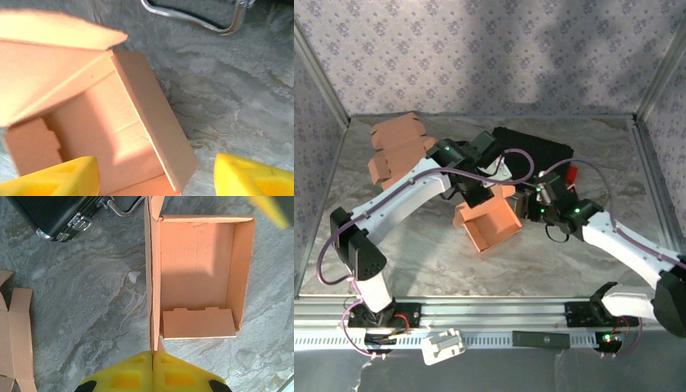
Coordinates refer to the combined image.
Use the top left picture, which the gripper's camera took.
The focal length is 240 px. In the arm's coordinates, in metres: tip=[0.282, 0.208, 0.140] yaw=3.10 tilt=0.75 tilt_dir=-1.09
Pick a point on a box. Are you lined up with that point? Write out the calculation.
Box: at (123, 119)
Going straight down, the gripper lands at: (217, 142)
Gap right in the picture ≈ -0.078 m
Gap up in the picture ≈ 0.021 m
Picture right, in the arm's axes = (cos(yaw), sin(yaw)) = (cos(3.10), sin(3.10)) = (-0.999, 0.042)
Picture up, in the arm's axes = (-sin(yaw), cos(yaw)) = (-0.042, -0.999)
Move = gap right × picture right + gap up × picture up = -0.078 × (-0.999, 0.042) + 0.021 × (-0.042, -0.999) = (0.077, -0.024) m
New position = tip + move = (0.282, 0.208) + (0.077, -0.024) = (0.359, 0.184) m
Length of the move = √(0.077² + (-0.024)²) = 0.081 m
Lined up (within 0.02 m)? 0.081 ≥ 0.02, so no
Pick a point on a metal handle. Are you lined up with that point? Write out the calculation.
Metal handle: at (186, 16)
Going straight down, the gripper lands at: (217, 142)
Gap right in the picture ≈ -0.017 m
Gap up in the picture ≈ 0.110 m
Picture right, in the arm's axes = (cos(yaw), sin(yaw)) = (cos(3.10), sin(3.10)) = (-0.999, 0.042)
Picture up, in the arm's axes = (-sin(yaw), cos(yaw)) = (-0.042, -0.999)
Move = gap right × picture right + gap up × picture up = -0.017 × (-0.999, 0.042) + 0.110 × (-0.042, -0.999) = (0.012, -0.111) m
New position = tip + move = (0.282, 0.208) + (0.012, -0.111) = (0.294, 0.097) m
Length of the move = √(0.012² + (-0.111)²) = 0.112 m
Lined up (within 0.02 m)? 0.112 ≥ 0.02, so no
